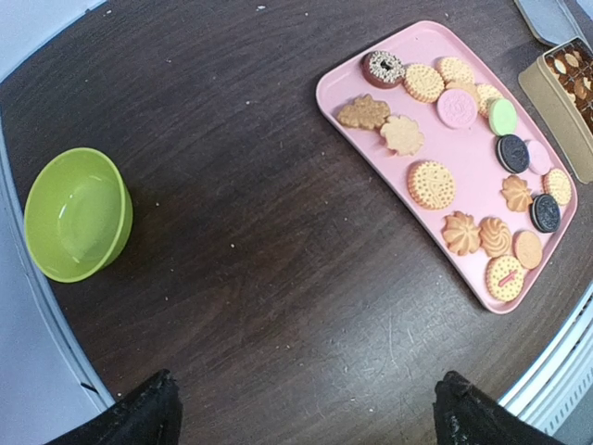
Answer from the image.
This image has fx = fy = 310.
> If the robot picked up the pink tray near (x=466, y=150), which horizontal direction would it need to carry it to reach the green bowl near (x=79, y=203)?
Left.
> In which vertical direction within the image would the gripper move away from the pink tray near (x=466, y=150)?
Down.
